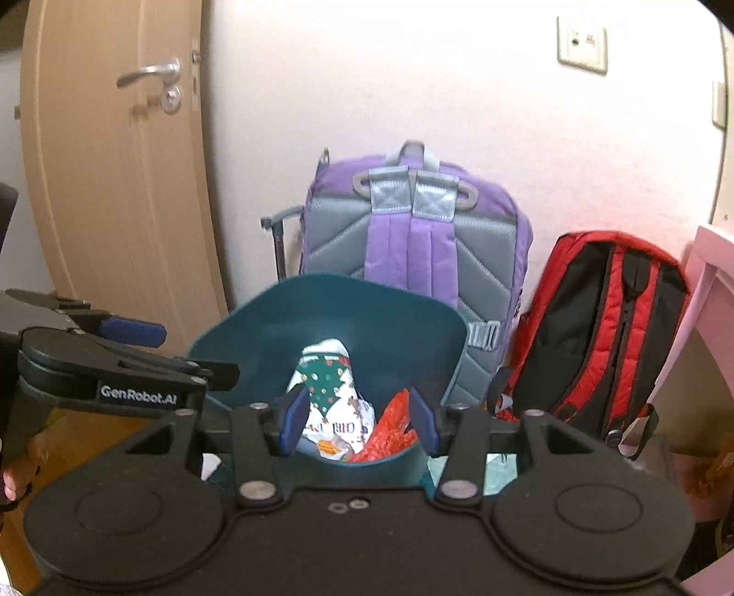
The depth at the wooden door at (114, 184) is 63.2 cm.
Seen from the camera, the spot at (485, 378) lies at a depth of 49.7 cm.
Checking the spot at (333, 113) against the spot at (132, 295), the farther from the camera turns out to be the spot at (132, 295).
From the lens, the spot at (543, 277) is about 50.6 cm away.
In this photo, of the spot at (558, 159) and the spot at (514, 398), the one closer to the camera is the spot at (558, 159).
